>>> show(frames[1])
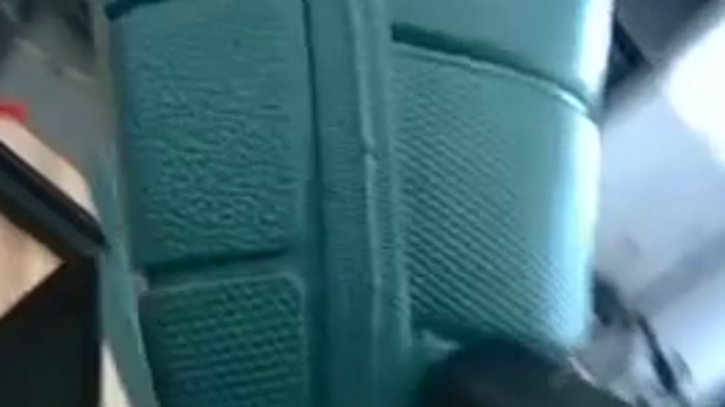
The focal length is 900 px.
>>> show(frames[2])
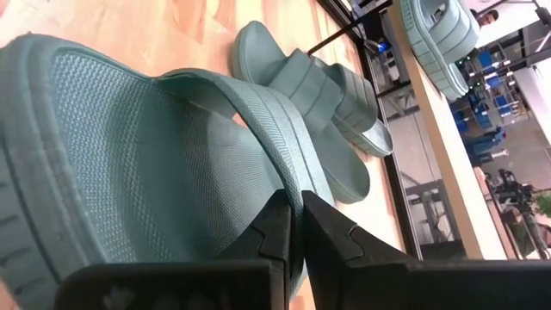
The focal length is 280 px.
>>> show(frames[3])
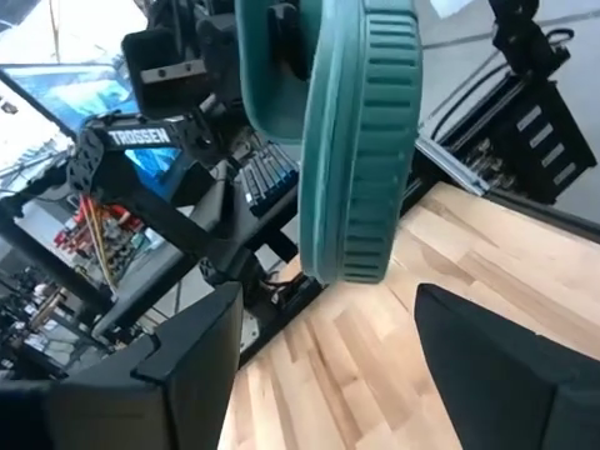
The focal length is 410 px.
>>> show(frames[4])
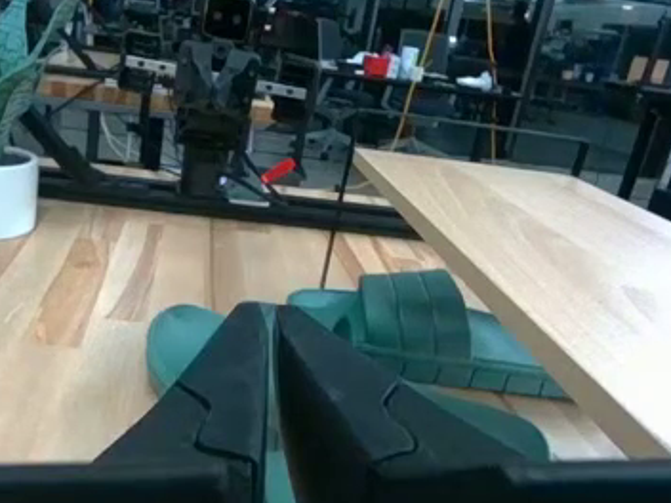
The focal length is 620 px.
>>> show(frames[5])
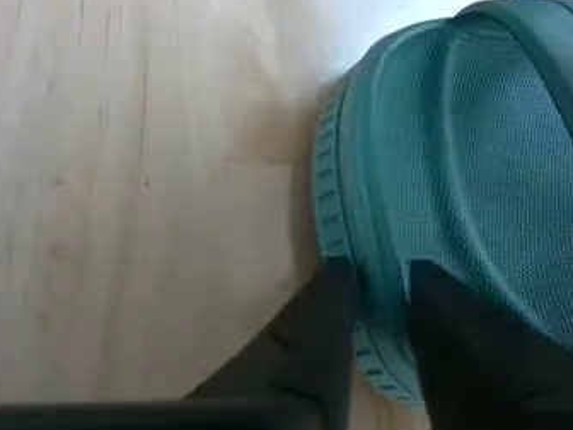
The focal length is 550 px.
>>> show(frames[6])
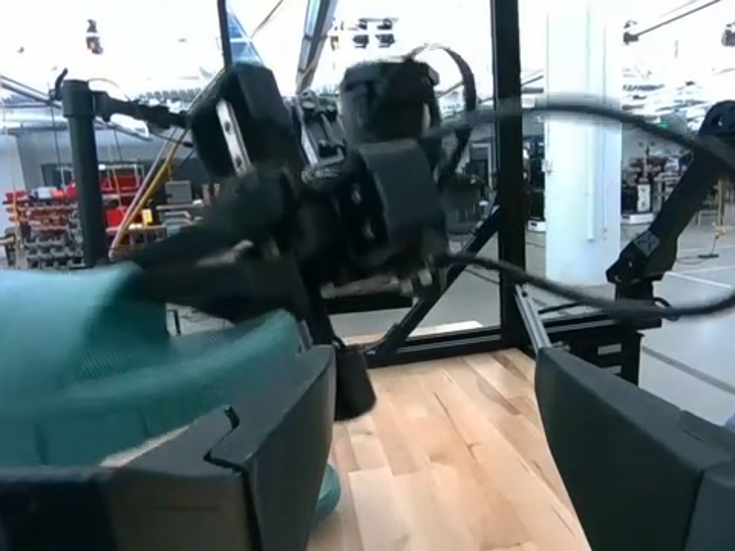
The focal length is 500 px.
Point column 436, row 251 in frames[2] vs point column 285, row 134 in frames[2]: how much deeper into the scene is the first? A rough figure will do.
That's about 222 cm.
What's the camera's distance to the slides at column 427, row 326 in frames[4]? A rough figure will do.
48 cm from the camera.
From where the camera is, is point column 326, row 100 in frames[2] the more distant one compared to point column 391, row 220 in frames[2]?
No.
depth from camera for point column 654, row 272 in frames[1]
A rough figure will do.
478 cm or so.
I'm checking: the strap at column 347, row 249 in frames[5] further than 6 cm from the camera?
Yes.
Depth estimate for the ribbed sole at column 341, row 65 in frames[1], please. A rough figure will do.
8 cm.
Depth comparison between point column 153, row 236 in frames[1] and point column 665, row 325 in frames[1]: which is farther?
Point column 665, row 325 in frames[1] is further away.
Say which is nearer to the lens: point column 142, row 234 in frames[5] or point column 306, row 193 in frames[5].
It looks like point column 142, row 234 in frames[5] is nearer.
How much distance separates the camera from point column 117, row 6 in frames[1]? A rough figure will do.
Maybe 8 cm.
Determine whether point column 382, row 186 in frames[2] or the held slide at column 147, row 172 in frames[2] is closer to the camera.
The held slide at column 147, row 172 in frames[2].
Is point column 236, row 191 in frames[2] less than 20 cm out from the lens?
Yes.
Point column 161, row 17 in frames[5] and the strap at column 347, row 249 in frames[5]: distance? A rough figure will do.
Estimated: 6 cm.
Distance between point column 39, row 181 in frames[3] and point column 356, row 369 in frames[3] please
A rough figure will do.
Estimated: 96 cm.
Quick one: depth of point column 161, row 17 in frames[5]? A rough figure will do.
Roughly 12 cm.
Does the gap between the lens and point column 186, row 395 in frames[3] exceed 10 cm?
No.
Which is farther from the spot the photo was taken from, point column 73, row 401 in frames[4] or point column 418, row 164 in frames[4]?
Farther: point column 418, row 164 in frames[4]
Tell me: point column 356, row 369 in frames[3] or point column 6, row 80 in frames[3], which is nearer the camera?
Point column 356, row 369 in frames[3] sits closer.
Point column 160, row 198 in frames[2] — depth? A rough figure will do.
Looks like 12 cm.
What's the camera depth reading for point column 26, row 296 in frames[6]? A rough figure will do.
15 cm, roughly.
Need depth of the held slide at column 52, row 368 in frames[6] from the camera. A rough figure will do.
About 14 cm from the camera.
